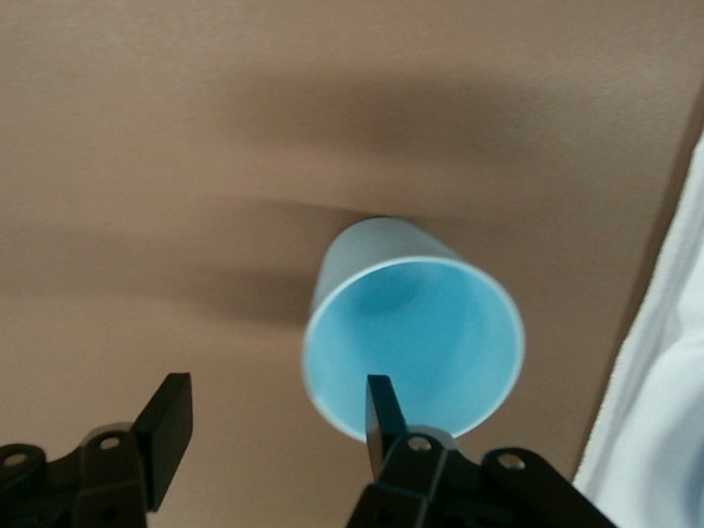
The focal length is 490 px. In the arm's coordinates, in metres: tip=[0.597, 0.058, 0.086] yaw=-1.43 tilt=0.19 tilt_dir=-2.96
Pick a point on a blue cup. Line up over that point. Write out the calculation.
Blue cup: at (416, 330)
Spot straight below the gripper: (285, 305)
Gap right in the image: about 0.064 m
Gap up in the image: about -0.007 m
Image right, in the arm's axes = (cos(yaw), sin(yaw)) = (cos(-1.43), sin(-1.43)) = (0.140, -0.990)
Image up, in the arm's axes = (-sin(yaw), cos(yaw)) = (0.990, 0.140)
Move = gap right * image right + gap up * image up = 0.064 * (0.140, -0.990) + (-0.007) * (0.990, 0.140) = (0.002, -0.064) m
Goal = tip + move = (0.597, 0.058) + (0.002, -0.064) = (0.599, -0.006) m
Distance to move = sqrt(0.002^2 + (-0.064)^2) = 0.064 m
Lined up to begin with (within 0.02 m)? 0.064 >= 0.02, so no
